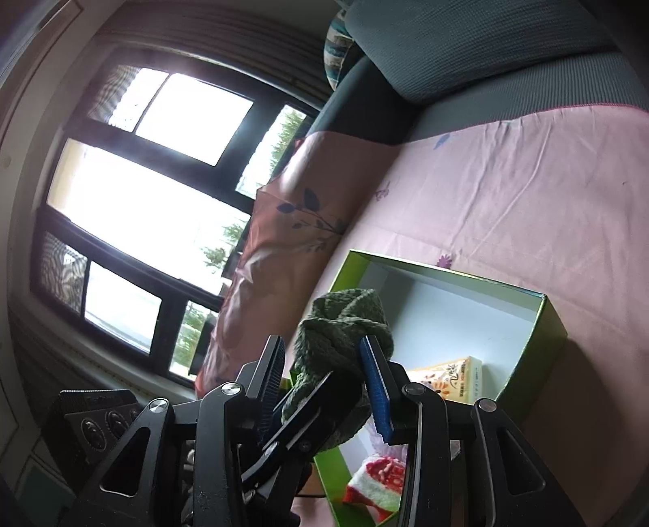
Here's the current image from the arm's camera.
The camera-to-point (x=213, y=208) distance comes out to 1252mm.
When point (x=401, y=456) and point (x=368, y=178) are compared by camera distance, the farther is point (x=368, y=178).
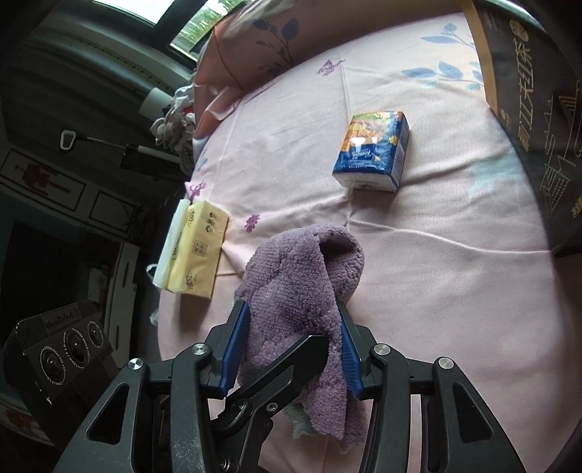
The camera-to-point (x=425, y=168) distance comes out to 142mm.
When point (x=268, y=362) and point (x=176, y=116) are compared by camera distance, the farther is point (x=176, y=116).
